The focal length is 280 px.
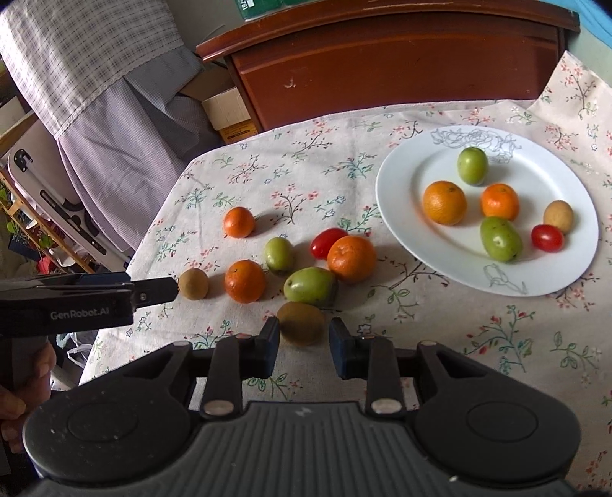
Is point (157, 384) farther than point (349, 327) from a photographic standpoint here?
No

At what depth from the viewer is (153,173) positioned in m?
0.512

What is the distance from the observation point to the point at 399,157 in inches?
9.74

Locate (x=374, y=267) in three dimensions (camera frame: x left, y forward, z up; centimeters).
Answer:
(-5.2, 20.2, -0.7)

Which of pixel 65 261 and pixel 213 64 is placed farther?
pixel 65 261

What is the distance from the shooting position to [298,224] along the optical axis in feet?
0.833

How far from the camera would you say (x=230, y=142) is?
55.2cm

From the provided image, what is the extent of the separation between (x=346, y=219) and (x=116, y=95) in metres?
0.491

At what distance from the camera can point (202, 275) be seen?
229 millimetres

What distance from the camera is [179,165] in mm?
510

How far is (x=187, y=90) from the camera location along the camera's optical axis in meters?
0.480

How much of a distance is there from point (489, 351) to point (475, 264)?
6.0cm

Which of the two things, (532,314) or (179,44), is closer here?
(532,314)

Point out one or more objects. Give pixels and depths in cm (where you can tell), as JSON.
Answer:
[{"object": "desk", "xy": [497, 363]}, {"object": "green fruit", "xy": [311, 287], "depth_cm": 18.0}, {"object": "lone orange", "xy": [239, 222], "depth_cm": 25.3}, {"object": "red tomato", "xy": [327, 243], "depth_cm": 20.9}, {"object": "dark wooden cabinet", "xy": [402, 65], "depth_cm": 26.8}, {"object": "larger orange", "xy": [352, 259], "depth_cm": 18.2}]

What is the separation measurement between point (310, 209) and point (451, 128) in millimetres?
179

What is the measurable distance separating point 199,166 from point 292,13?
0.254 m

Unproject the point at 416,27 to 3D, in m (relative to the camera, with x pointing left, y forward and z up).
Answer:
(-0.128, 0.221, 0.257)

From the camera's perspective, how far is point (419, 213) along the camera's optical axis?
208 millimetres
